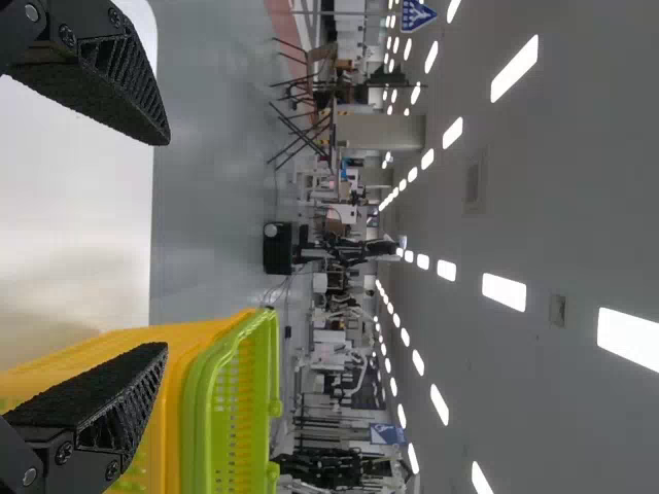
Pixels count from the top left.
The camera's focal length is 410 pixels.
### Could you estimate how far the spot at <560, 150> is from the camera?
approximately 3.38 metres

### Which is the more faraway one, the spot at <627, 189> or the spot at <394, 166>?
the spot at <394, 166>

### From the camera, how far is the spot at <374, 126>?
approximately 7.57 metres

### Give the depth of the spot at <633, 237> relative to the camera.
approximately 2.50 metres

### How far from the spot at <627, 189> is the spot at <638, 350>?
approximately 1.01 metres

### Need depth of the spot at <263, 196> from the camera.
approximately 4.45 metres

